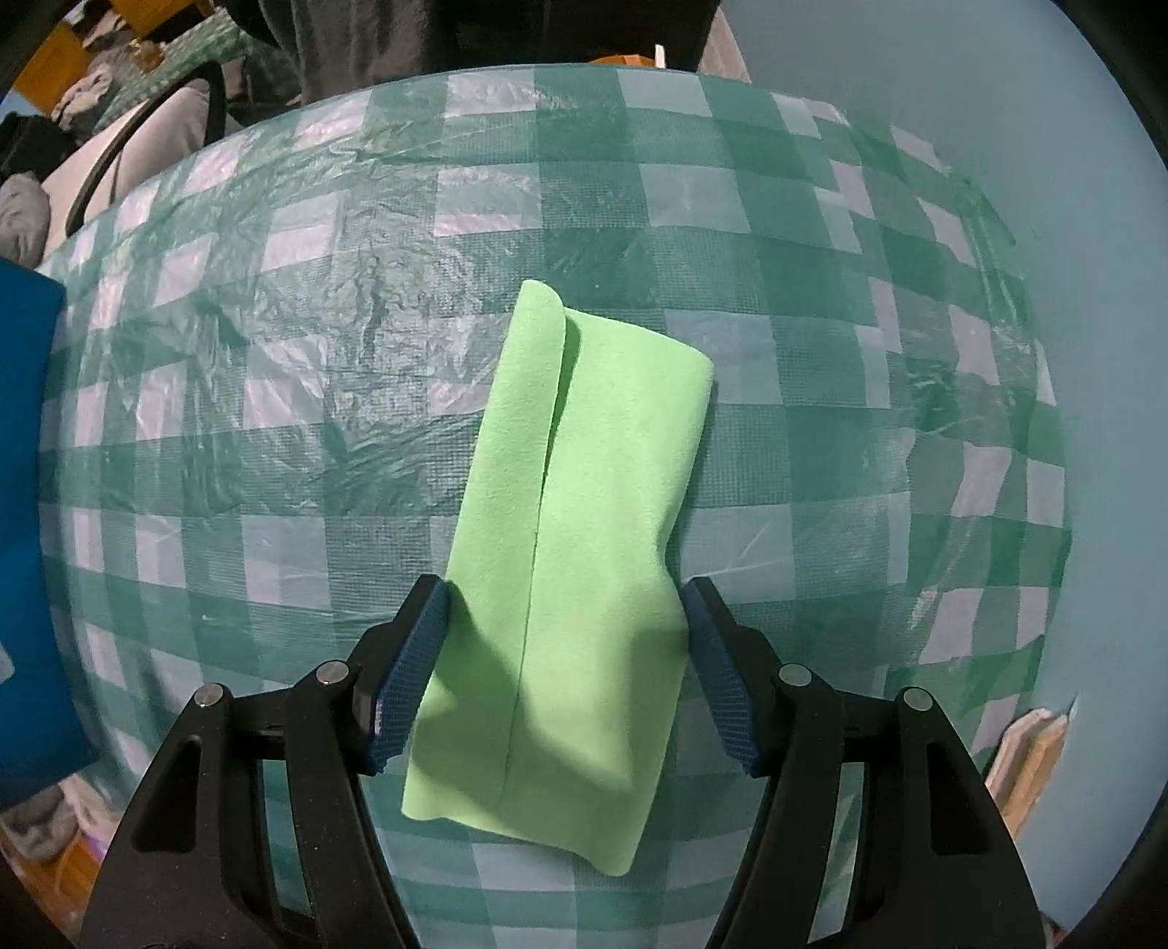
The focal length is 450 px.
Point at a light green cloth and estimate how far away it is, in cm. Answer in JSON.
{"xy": [549, 703], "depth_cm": 11.4}
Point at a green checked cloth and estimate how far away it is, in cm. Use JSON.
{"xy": [282, 331], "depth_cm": 12.6}
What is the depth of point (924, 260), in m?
0.13
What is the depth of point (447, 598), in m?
0.12
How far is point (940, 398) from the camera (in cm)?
12.4
